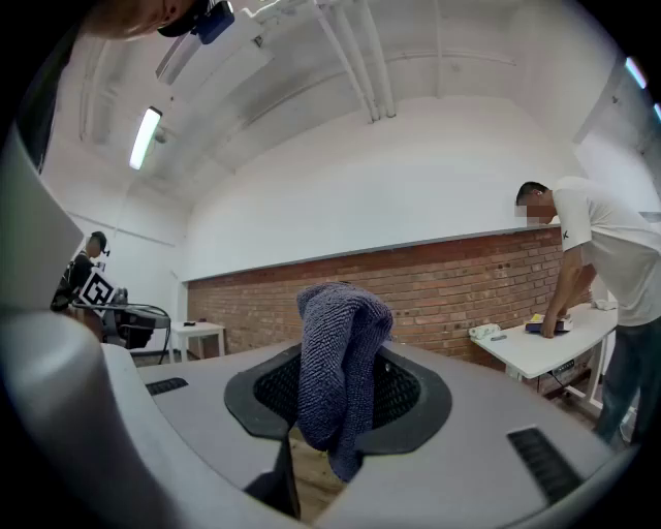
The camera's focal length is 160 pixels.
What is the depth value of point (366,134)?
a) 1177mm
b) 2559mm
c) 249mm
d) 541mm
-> a
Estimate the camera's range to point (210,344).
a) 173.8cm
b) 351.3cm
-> a
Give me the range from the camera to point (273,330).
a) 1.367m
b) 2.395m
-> a
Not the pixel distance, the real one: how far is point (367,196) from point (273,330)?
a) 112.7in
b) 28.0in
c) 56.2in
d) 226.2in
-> c
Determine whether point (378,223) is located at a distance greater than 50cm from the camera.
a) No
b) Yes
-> b
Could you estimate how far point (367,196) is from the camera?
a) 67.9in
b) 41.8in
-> b
